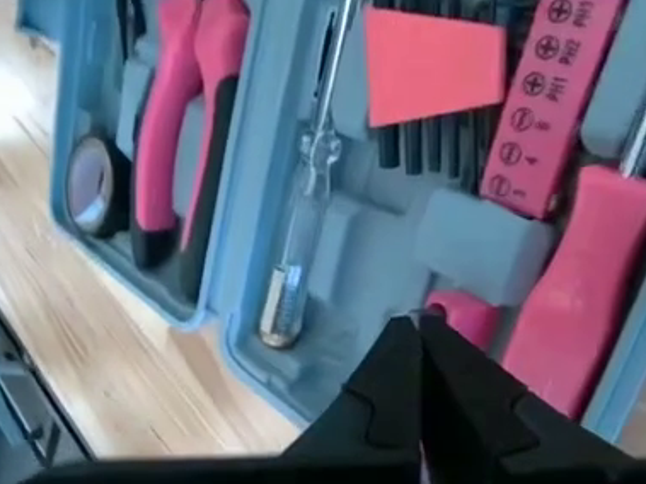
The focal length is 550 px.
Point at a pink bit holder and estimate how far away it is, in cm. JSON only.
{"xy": [547, 92], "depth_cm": 11.9}
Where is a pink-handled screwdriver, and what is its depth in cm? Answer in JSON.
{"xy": [582, 273], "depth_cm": 11.3}
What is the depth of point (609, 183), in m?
0.11
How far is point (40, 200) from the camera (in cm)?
29.8
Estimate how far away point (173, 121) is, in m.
0.20
